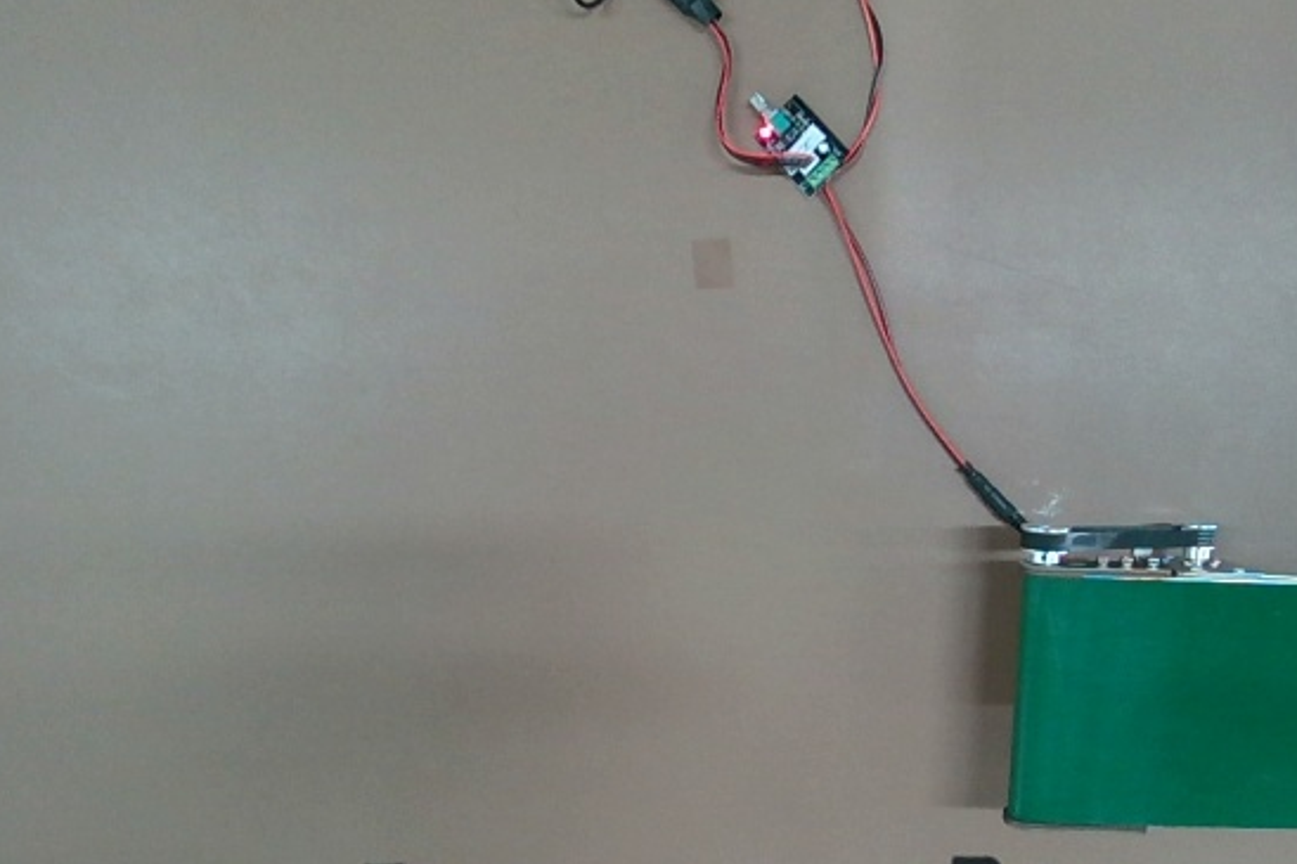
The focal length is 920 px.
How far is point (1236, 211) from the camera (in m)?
0.551
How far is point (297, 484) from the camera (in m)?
0.592
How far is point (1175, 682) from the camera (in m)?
0.524
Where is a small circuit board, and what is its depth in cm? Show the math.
Pixel: (791, 129)
Edges: (757, 95), (830, 176)
Apparent size = sqrt((830 - 757)^2 + (176 - 95)^2) = 109 px
True size: about 6.6 cm
Distance = focal length * true size / apparent size = 920 * 6.6 / 109 = 55.7 cm
